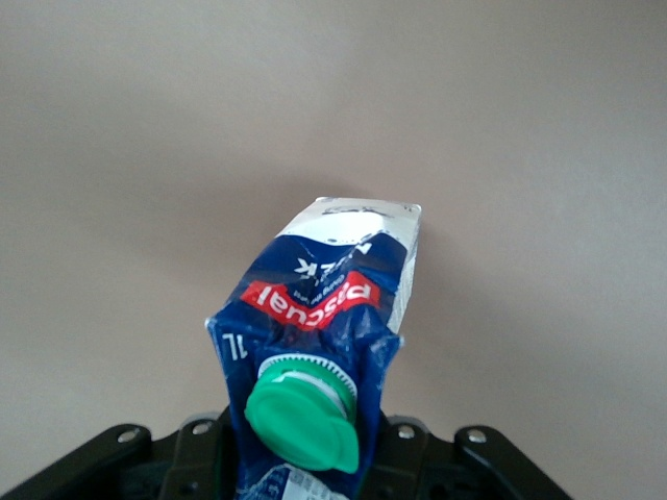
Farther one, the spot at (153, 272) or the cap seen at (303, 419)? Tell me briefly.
Farther: the spot at (153, 272)
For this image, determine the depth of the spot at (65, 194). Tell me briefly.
37.2 centimeters, roughly.
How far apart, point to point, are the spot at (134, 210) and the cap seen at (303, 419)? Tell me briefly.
Estimated: 32.5 centimeters.
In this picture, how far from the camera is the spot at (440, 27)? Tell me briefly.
It's 30.5 centimeters away.
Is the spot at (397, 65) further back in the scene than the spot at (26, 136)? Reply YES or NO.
NO
